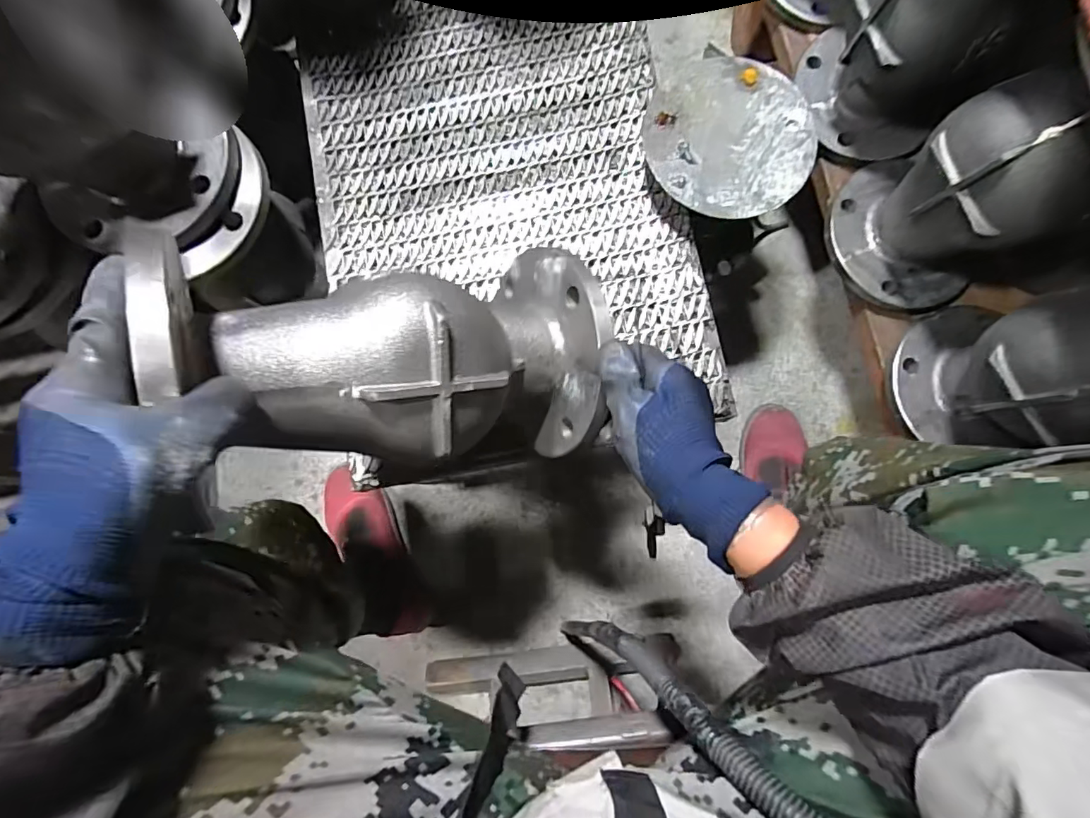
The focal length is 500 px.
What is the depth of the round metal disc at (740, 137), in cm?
49.7
